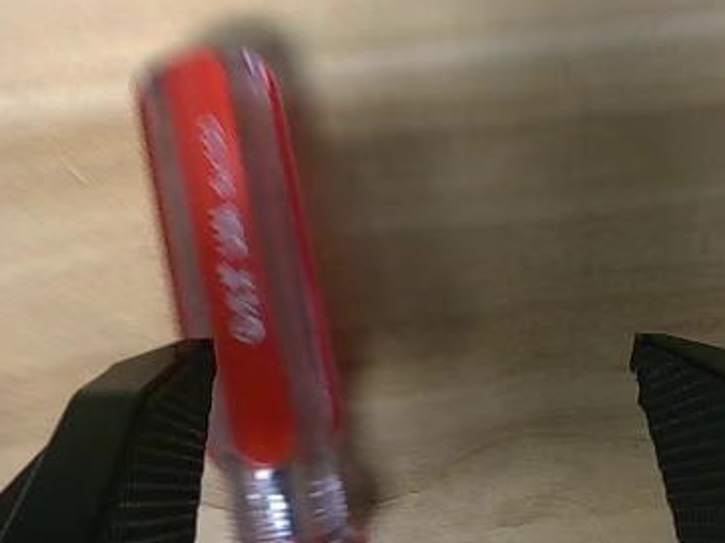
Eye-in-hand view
Operator: Camera distance of pixel (x=228, y=40)? Roughly is fine.
Robot: about 13 cm
Operator: Is pixel (x=30, y=184) less than 7 cm from the camera? Answer yes or no.
Robot: no
Operator: Determine the distance from pixel (x=536, y=294) to pixel (x=478, y=82). Roughly is fine.
Robot: about 4 cm
Operator: How far does the camera sit from pixel (x=536, y=294)? Roughly is fine.
Robot: about 13 cm
Operator: Judge whether pixel (x=478, y=82) lies more than 8 cm away from the camera. Answer yes or no.
Robot: yes
Operator: how far away is pixel (x=322, y=540) from the camera in this shot
Roughly is fine.
Robot: about 12 cm
Operator: distance from pixel (x=228, y=40) to pixel (x=462, y=302)? Roughly is fine.
Robot: about 6 cm
